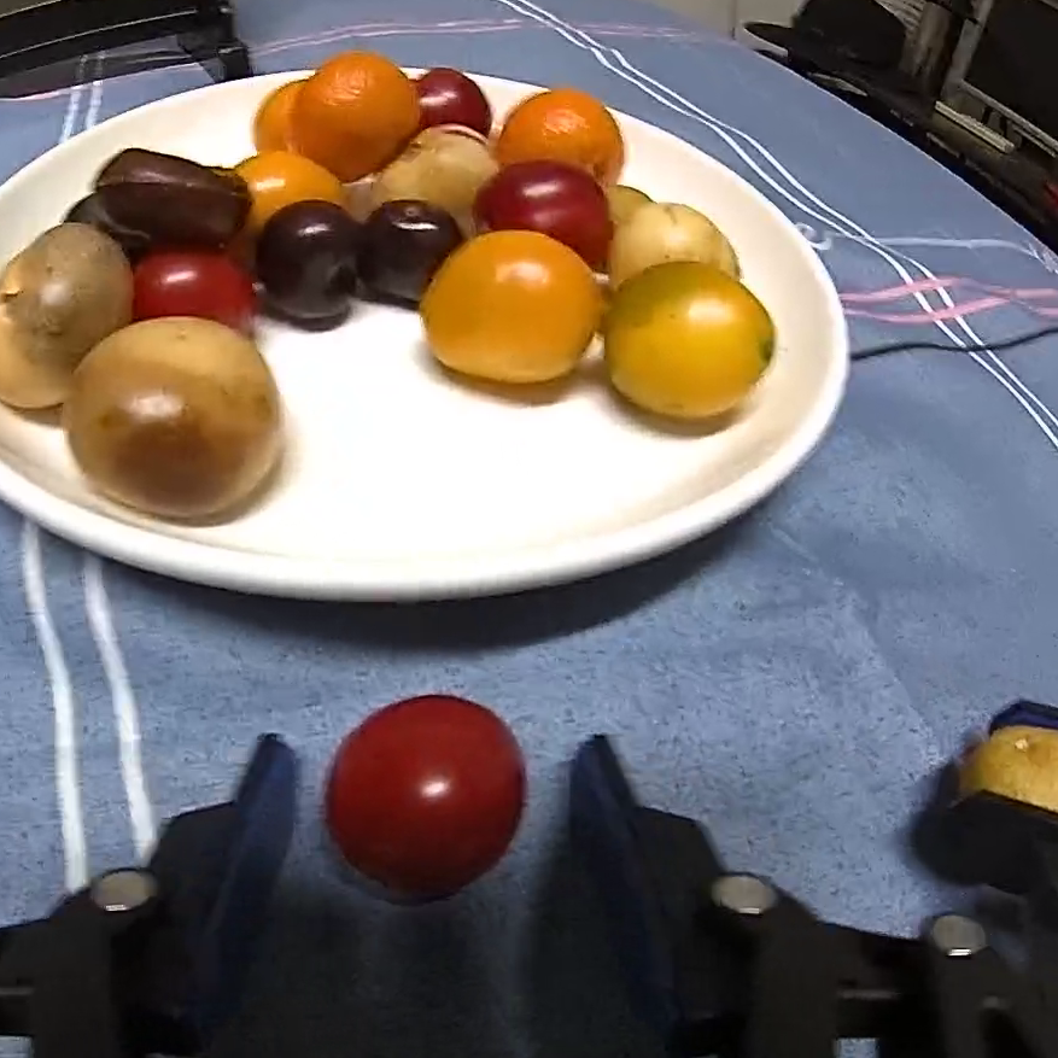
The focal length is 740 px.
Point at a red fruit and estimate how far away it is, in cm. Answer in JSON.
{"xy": [424, 810], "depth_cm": 9.9}
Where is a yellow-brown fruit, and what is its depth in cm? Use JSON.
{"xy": [1028, 771], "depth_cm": 9.4}
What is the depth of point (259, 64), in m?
0.357
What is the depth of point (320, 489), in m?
0.157
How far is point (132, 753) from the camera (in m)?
0.122
